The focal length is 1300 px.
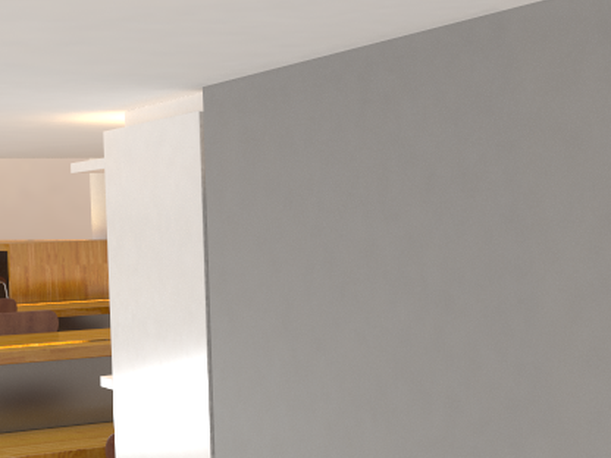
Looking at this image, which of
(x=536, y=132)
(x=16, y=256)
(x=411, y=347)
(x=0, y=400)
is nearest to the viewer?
(x=536, y=132)

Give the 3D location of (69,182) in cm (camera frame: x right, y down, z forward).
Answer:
(-220, -43, 1216)

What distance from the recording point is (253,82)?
4.87 feet

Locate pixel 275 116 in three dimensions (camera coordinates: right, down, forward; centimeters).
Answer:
(-3, -12, 144)

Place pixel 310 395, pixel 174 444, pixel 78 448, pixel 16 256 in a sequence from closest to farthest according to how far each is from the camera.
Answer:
1. pixel 310 395
2. pixel 174 444
3. pixel 78 448
4. pixel 16 256

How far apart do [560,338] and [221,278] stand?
2.07 feet

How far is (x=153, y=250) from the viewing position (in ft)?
5.81

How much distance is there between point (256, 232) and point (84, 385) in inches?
148

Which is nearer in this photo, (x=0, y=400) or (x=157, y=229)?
(x=157, y=229)

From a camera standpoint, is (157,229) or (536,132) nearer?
(536,132)

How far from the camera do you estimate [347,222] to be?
1.31 meters

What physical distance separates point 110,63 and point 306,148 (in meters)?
0.22

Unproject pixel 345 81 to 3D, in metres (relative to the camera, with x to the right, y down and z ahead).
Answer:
(0.04, -0.15, 1.31)

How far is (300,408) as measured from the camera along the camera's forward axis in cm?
141

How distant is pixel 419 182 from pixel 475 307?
0.45 feet

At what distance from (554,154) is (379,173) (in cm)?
26

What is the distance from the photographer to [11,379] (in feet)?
16.3

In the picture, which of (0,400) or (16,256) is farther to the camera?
(16,256)

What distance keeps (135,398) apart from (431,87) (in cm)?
85

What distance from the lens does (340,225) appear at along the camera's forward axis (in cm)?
132

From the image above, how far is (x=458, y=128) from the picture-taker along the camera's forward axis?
3.74 ft

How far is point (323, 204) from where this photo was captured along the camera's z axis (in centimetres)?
135

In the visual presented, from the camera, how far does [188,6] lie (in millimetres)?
1015
